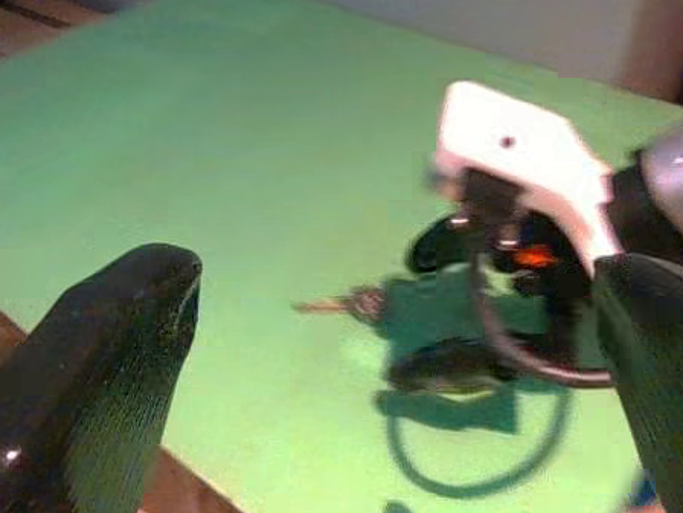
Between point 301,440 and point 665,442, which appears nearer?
point 665,442

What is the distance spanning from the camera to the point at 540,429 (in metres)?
0.312

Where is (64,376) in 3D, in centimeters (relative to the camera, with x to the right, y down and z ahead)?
(-2.9, 1.2, 6.5)

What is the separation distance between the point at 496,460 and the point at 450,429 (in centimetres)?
2.6

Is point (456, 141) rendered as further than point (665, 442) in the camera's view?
Yes

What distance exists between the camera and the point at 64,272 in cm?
38.9

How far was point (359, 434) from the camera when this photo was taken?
0.312 meters

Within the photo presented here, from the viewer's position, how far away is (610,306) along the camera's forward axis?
9.6cm

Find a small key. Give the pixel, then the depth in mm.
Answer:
[348,306], 369 mm

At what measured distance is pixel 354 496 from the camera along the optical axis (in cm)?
29.1

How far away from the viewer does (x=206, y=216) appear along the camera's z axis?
0.425 m

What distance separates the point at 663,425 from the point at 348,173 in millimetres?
388

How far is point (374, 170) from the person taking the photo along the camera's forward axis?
461 millimetres

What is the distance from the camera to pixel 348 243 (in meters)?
0.405

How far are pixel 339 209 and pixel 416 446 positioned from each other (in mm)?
178

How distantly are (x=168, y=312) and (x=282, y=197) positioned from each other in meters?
0.355

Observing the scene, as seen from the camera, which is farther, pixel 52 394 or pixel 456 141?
pixel 456 141

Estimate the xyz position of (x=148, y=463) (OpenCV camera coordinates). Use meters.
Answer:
(-0.027, 0.029, 0.087)
